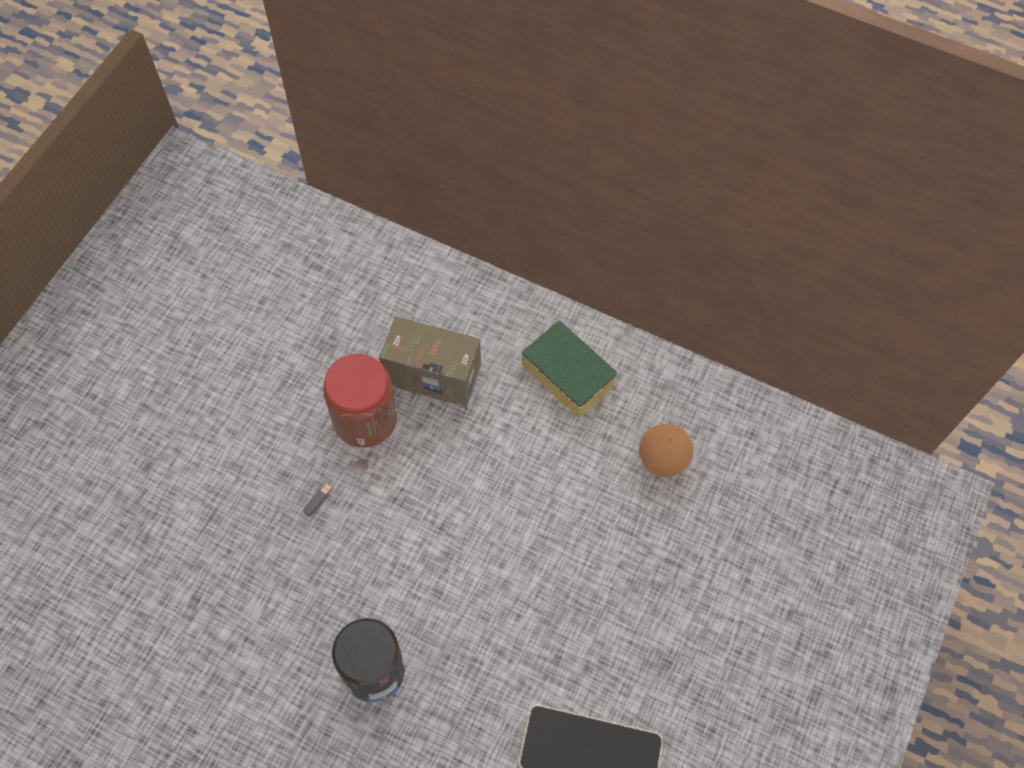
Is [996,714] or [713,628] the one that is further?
[996,714]

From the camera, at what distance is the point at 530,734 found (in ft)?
4.35

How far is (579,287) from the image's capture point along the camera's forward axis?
2.13 meters

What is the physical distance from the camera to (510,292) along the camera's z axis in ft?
5.22

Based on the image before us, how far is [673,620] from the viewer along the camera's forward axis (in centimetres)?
139.5

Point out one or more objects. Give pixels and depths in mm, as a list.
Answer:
- box [431, 361]: 1454 mm
- plug [317, 500]: 1442 mm

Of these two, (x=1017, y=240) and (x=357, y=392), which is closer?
(x=357, y=392)

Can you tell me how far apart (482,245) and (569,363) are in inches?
28.16

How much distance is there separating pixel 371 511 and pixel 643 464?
35.0 cm

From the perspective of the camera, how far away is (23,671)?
1355 mm

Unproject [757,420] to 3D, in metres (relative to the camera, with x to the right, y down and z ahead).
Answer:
(0.324, 0.048, 1.513)

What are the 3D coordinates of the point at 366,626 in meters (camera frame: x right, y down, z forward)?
(-0.162, 0.270, 1.275)

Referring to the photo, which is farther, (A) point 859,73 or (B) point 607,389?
(B) point 607,389

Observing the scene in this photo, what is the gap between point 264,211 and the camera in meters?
1.64

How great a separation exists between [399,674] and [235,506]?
31.5cm

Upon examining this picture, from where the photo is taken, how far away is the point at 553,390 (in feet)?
4.96

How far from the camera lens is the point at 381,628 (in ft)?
4.18

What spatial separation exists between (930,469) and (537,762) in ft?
2.07
